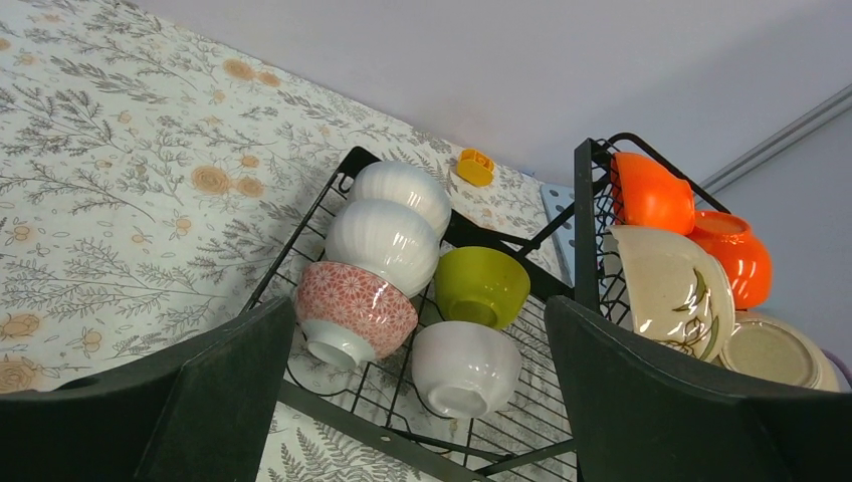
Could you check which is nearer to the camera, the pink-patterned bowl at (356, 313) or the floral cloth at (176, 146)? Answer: pink-patterned bowl
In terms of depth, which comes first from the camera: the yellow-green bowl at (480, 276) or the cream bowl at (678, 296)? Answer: cream bowl
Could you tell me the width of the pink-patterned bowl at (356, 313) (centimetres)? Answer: 9.9
